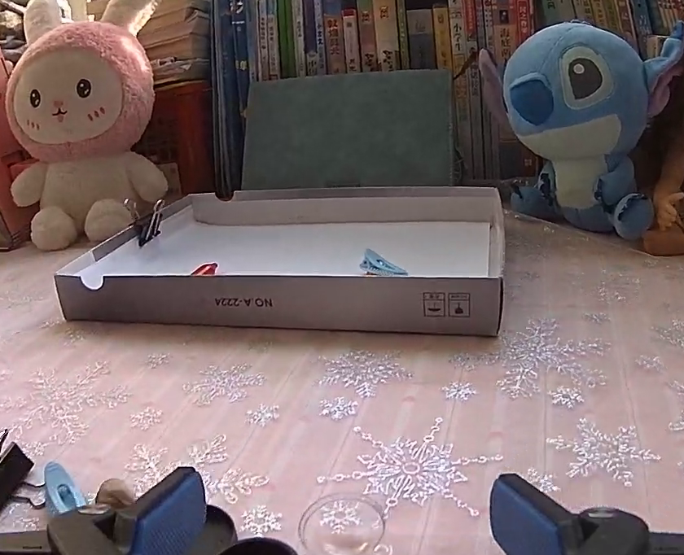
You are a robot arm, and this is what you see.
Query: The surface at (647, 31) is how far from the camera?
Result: Approximately 22.4 in
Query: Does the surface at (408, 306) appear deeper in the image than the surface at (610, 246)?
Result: No
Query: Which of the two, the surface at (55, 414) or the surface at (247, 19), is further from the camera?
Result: The surface at (247, 19)
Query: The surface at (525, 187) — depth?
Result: Approximately 21.9 in
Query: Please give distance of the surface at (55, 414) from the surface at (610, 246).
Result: Approximately 16.8 in
